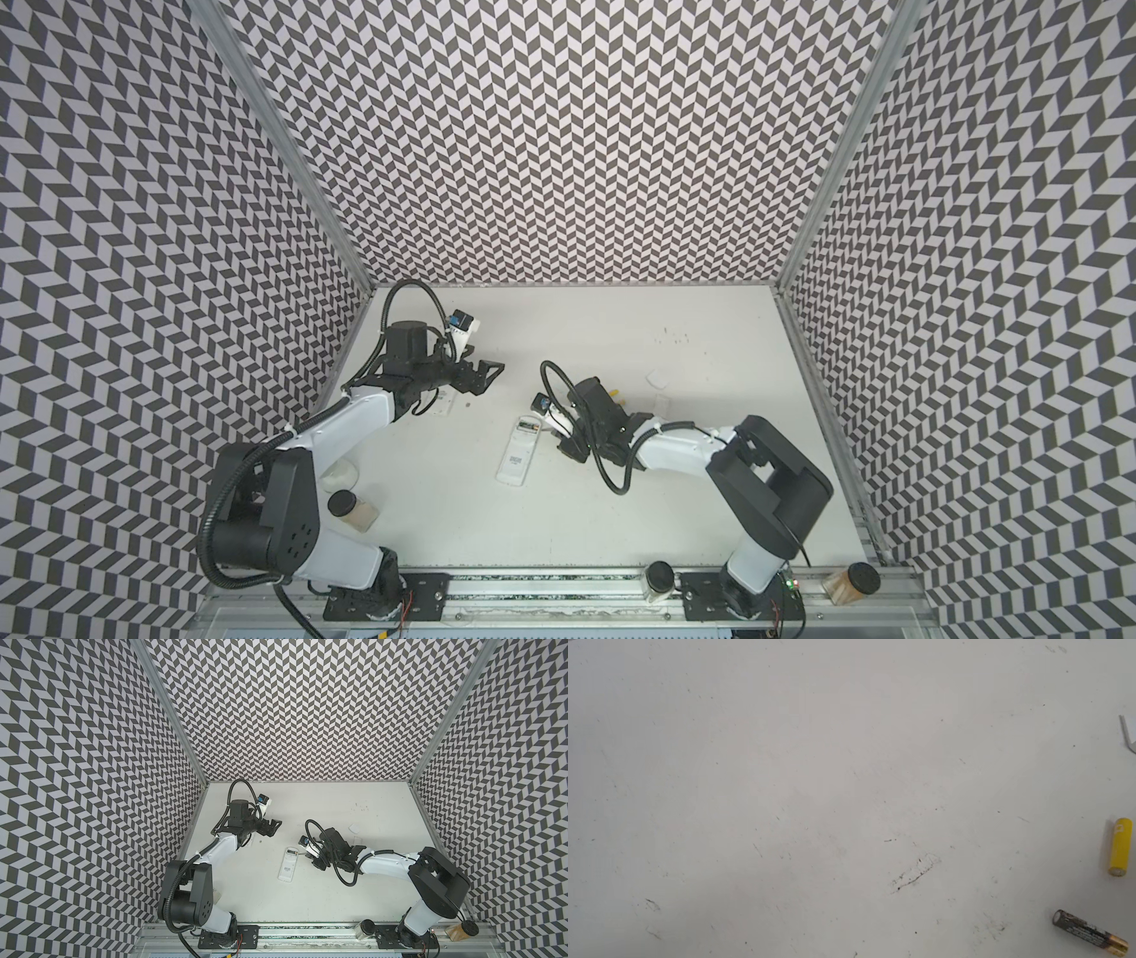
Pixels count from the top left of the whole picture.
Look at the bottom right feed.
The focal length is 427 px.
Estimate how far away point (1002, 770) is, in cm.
33.0
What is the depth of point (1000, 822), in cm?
30.5
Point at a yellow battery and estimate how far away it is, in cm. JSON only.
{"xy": [1119, 846], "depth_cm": 30.0}
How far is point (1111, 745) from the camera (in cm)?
35.9
